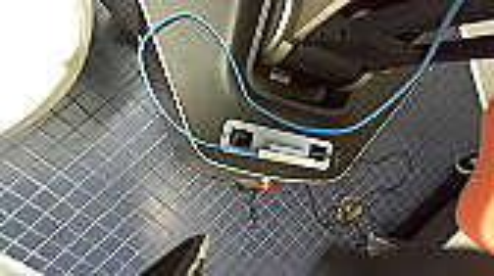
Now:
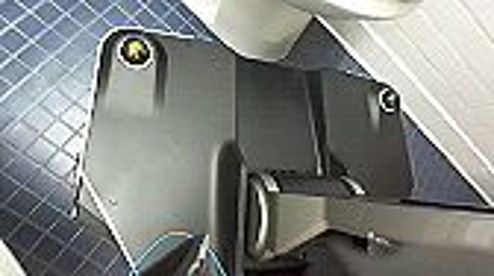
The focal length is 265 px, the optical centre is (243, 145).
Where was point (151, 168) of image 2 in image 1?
out of view
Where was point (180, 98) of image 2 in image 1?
out of view
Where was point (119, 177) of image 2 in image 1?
out of view
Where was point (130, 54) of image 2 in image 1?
out of view
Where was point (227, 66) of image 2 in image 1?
out of view
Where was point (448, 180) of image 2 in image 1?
[456, 104]
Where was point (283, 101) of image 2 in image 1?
out of view
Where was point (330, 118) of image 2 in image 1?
out of view
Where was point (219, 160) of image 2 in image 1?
out of view
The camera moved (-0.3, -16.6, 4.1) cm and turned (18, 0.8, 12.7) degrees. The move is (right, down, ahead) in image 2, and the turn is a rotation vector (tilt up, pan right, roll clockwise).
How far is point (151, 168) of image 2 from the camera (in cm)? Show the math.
In image 1: out of view, so can't triangulate
Estimated depth ≈ 39.8 cm
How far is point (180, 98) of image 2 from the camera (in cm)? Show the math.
In image 1: out of view, so can't triangulate
Estimated depth ≈ 44.3 cm
